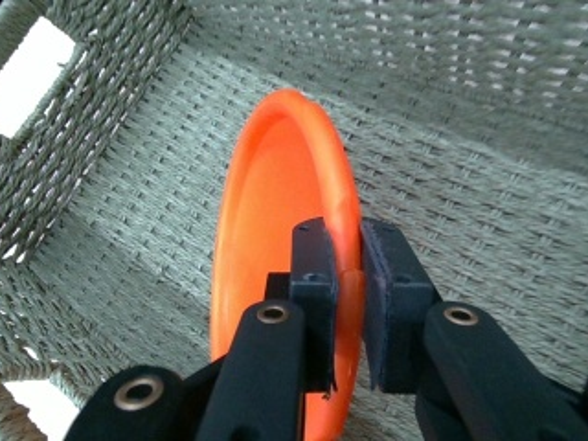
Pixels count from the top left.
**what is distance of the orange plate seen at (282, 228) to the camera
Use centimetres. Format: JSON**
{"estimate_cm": 20.6}

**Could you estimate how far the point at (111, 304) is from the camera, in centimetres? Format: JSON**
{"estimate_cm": 29.1}

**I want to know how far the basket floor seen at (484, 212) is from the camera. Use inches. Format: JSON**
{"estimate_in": 8.7}

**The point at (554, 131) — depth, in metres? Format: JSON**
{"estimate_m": 0.219}

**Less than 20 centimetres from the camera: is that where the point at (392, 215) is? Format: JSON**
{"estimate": false}

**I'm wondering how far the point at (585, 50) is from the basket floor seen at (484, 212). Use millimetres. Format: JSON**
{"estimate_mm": 88}

